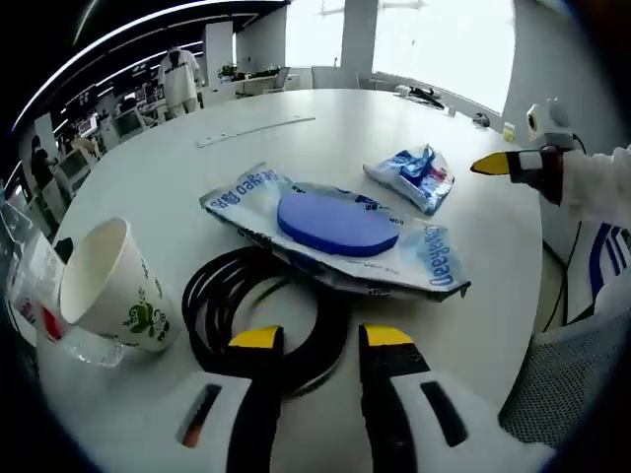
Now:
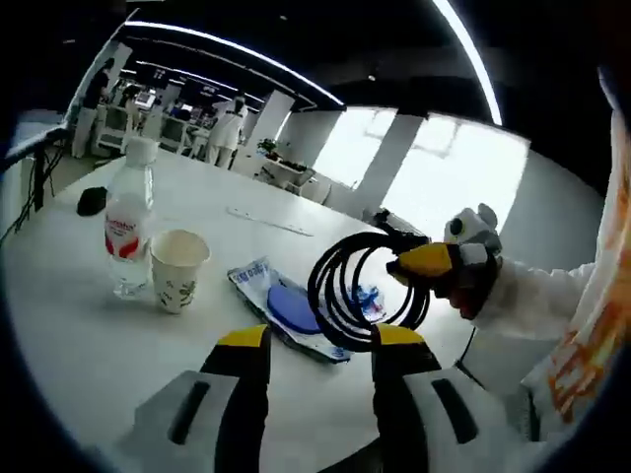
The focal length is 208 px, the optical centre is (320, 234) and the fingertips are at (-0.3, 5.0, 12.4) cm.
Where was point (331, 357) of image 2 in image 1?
[432, 288]
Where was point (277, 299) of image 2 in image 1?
[294, 214]
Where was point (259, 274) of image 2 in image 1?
[257, 186]
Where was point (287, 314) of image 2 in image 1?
[321, 232]
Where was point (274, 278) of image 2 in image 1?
[285, 187]
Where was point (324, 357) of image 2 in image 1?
[419, 292]
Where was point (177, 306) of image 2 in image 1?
[157, 343]
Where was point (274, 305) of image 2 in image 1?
[293, 226]
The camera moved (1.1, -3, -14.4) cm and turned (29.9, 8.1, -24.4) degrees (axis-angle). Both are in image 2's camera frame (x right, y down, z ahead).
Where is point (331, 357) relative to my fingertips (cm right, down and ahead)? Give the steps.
Same point in image 1: (432, 288)
Lens distortion: significant, but it mostly cancels in the depth
With the camera's turn undone = (432, 288) rotated by (-29.9, -8.1, 24.4) degrees = (364, 483)
Shift in y = 483 - 357 = 126 px
Pixels from centre = 483 - 234 = 249 px
Depth = (focal length * move down - pixels from centre * move ahead) / shift = (208 * (-3) - 249 * (-14.4)) / 126 = (-624 - (-3585.6)) / 126 = 2961.6 / 126 = 23.5 cm
Right of the camera ~ 1.4 cm
Down from the camera ~ 15.8 cm
From the fingertips = (right, down, depth) - fingertips = (1.4, 15.8, 23.5) - (-0.3, 5.0, 12.4) = (1.7, 10.8, 11.1) cm
Would closing now pinch that exact spot? no
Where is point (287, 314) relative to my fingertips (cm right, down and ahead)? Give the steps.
Same point in image 1: (321, 232)
Lens distortion: too large to triangulate
Estimated depth ~ 27.8 cm
Right of the camera ~ -4.7 cm
Down from the camera ~ 11.5 cm
From the fingertips = (right, down, depth) - fingertips = (-4.7, 11.5, 27.8) - (-0.3, 5.0, 12.4) = (-4.4, 6.5, 15.4) cm
Would closing now pinch that exact spot? no
